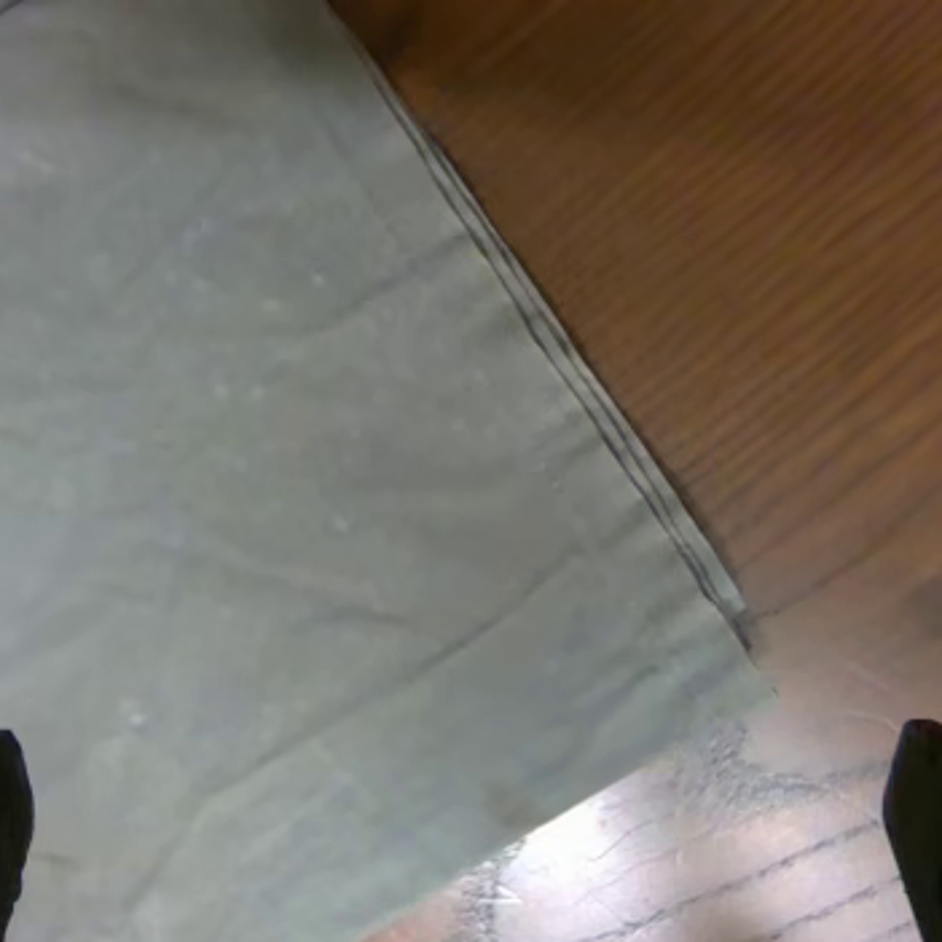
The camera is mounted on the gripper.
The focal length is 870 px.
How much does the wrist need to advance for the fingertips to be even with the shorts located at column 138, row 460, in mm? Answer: Approximately 155 millimetres
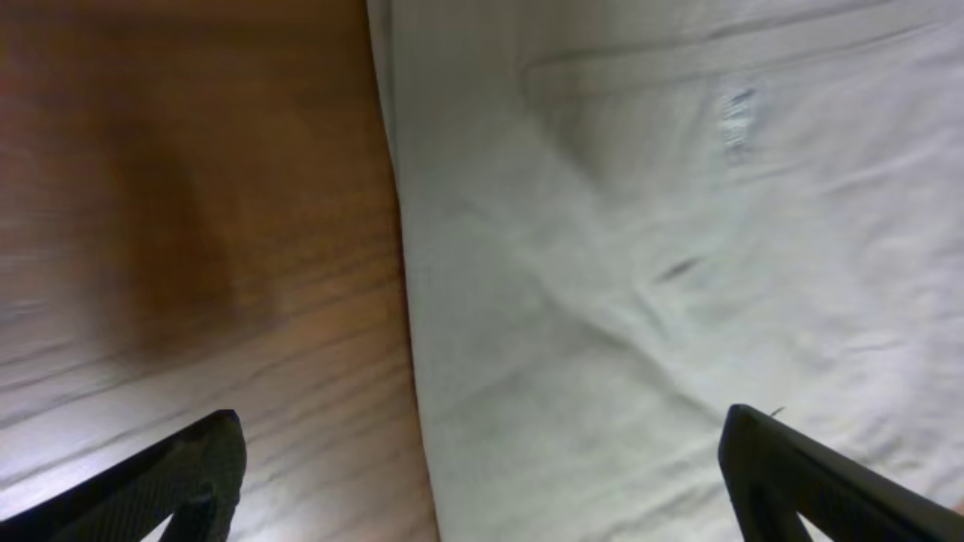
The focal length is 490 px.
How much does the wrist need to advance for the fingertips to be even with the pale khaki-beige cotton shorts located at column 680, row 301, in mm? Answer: Approximately 78 millimetres
